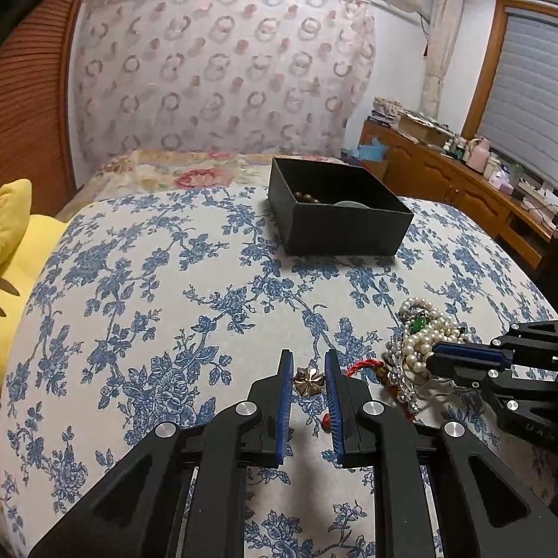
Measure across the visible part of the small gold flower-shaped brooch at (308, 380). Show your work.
Actual span ≈ 1.5 cm
Endpoints: (308, 366), (310, 396)
Span in the image = √((310 - 308)² + (396 - 366)²) = 30 px
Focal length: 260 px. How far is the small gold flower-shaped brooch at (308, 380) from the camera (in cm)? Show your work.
Depth = focal length · actual span / span in the image = 260 · 1.5 / 30 = 13.0 cm
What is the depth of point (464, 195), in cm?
126.6
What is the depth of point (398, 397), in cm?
16.0
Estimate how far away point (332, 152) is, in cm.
204.6
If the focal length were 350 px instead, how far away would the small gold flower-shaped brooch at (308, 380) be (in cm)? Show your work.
Depth = focal length · actual span / span in the image = 350 · 1.5 / 30 = 17.5 cm
